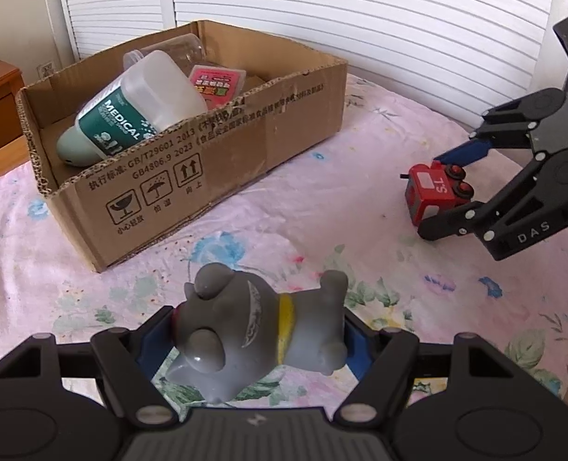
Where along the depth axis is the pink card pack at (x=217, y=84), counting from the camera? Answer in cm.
30.8

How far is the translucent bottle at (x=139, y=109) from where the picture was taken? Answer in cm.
20.1

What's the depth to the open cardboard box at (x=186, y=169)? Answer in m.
0.213

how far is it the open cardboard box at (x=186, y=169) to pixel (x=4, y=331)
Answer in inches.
6.8

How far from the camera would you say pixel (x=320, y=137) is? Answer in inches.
11.8

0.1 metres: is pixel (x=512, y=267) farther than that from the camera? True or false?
True

